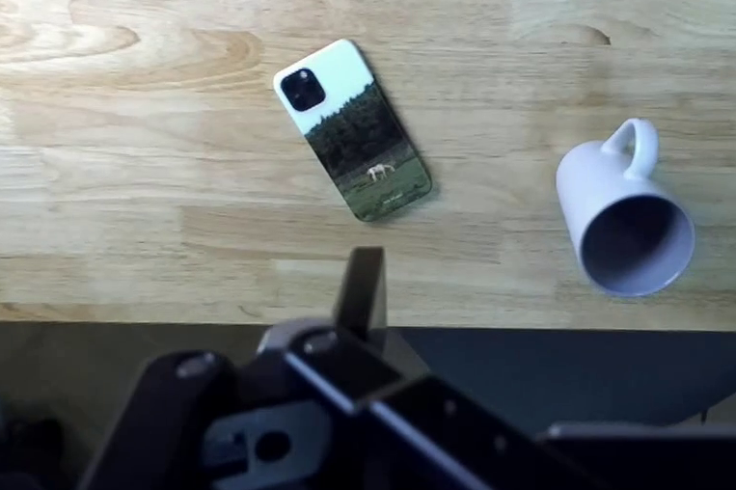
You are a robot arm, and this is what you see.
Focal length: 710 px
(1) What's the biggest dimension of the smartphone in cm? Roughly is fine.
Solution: 15 cm.
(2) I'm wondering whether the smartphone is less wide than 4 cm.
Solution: No.
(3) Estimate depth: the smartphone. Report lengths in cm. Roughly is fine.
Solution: 57 cm.
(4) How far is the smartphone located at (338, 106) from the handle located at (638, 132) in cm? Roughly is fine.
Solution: 24 cm.
